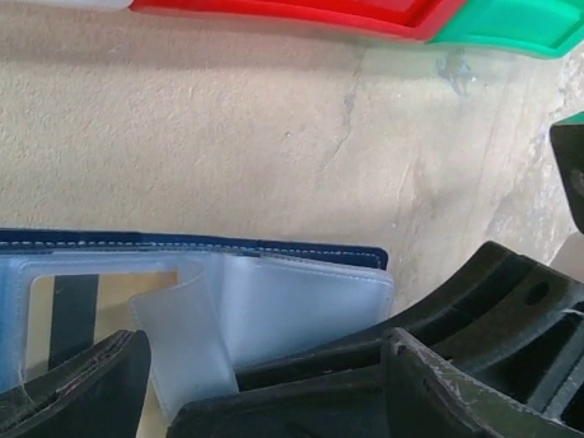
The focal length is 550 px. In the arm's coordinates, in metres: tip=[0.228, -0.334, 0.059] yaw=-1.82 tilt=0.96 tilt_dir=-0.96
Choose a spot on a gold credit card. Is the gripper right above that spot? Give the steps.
Gold credit card: at (113, 294)
Going straight down, the gripper lands at: (202, 319)
Gap right in the picture ≈ -0.024 m
Gap up in the picture ≈ 0.010 m
Picture right, in the arm's axes = (cos(yaw), sin(yaw)) = (cos(-1.82), sin(-1.82)) = (-0.247, -0.969)
Picture up, in the arm's axes = (-sin(yaw), cos(yaw)) = (0.969, -0.247)
Move = gap right × picture right + gap up × picture up = -0.024 × (-0.247, -0.969) + 0.010 × (0.969, -0.247) = (0.016, 0.021) m
Goal = tip + move = (0.228, -0.334) + (0.016, 0.021) = (0.244, -0.313) m
Distance to move = √(0.016² + 0.021²) = 0.026 m
Lined up (within 0.02 m)? 0.026 ≥ 0.02, so no
